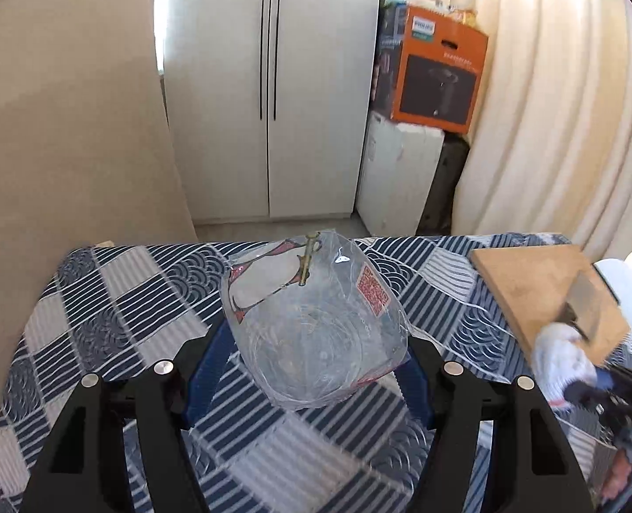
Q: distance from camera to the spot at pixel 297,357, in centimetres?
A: It's 8.3 centimetres away.
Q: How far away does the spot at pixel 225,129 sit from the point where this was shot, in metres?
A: 1.166 metres.
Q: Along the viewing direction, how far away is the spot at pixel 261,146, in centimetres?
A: About 126.5 centimetres from the camera.
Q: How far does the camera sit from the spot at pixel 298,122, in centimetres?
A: That's 120.7 centimetres.
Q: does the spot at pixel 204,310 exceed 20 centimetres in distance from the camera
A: yes
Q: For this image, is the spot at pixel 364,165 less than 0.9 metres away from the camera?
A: no
